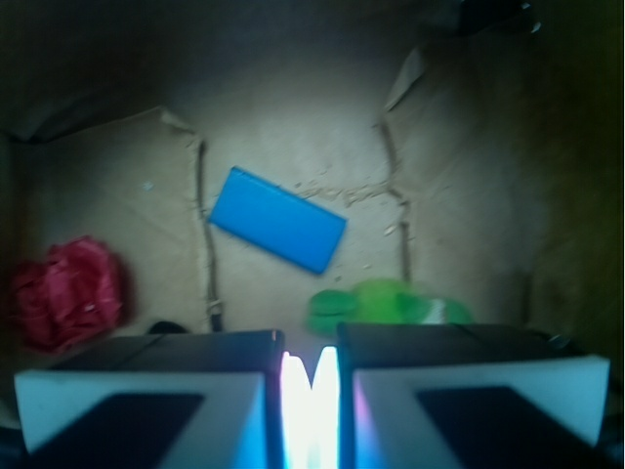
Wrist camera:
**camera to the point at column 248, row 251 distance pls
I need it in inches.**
6.9 inches from the camera.

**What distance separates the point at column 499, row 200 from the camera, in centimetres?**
Maybe 16.1 centimetres.

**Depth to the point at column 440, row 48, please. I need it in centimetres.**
I'd estimate 16.3 centimetres.

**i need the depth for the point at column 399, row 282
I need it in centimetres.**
About 16.5 centimetres from the camera.

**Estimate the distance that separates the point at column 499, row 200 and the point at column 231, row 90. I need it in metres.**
Roughly 0.154 metres in a straight line.

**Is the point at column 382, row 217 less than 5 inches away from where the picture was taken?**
No

